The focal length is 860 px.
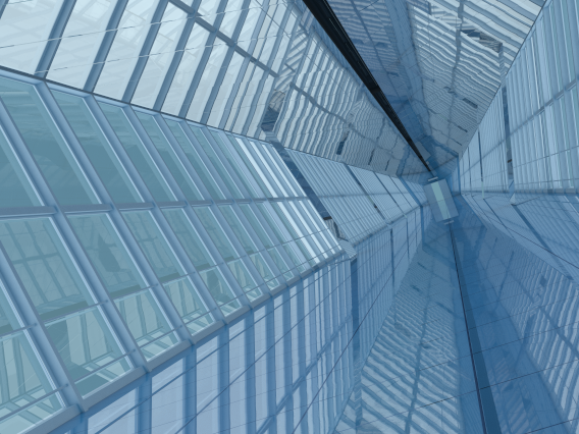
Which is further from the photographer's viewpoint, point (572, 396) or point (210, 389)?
point (210, 389)

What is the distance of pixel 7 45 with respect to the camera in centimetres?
1091

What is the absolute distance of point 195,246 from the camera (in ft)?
102

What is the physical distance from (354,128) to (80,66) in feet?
61.2

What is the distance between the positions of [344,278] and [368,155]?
34.0 m

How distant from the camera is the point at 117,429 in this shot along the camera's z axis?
7.45 meters

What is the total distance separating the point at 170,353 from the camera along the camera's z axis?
12.5 meters

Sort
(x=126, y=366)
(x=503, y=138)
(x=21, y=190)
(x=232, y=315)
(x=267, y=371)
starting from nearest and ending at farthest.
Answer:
(x=267, y=371) → (x=232, y=315) → (x=126, y=366) → (x=21, y=190) → (x=503, y=138)

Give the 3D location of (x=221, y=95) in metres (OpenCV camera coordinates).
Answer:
(-1.40, -2.47, 18.04)

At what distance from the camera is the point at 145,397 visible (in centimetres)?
892

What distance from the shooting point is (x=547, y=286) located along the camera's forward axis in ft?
23.9

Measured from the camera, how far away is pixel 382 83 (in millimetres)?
19879

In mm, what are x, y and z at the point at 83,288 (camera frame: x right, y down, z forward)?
(-7176, 2368, 31738)

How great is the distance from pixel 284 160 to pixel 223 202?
5955mm

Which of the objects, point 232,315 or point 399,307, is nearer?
point 399,307

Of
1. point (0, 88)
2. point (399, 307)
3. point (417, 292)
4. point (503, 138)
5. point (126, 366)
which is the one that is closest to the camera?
point (399, 307)

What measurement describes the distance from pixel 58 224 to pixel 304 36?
4332mm

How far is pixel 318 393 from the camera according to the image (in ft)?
19.7

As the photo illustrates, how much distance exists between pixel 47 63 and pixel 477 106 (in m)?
33.9

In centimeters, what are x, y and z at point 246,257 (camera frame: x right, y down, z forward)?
(-93, 79, 1940)

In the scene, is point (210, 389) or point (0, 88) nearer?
point (210, 389)

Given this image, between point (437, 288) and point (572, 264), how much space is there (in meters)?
1.97

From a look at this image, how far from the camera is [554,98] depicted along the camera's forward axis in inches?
868
